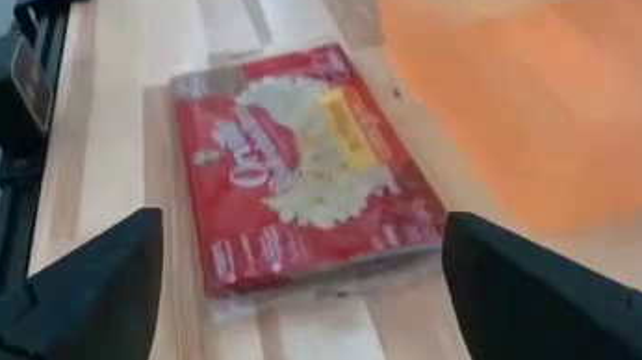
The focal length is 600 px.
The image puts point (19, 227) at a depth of 28.1 centimeters.
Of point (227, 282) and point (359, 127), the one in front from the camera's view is point (227, 282).
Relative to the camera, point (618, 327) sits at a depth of 6.9 centimeters.
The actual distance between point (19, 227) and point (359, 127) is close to 17.5 centimeters.
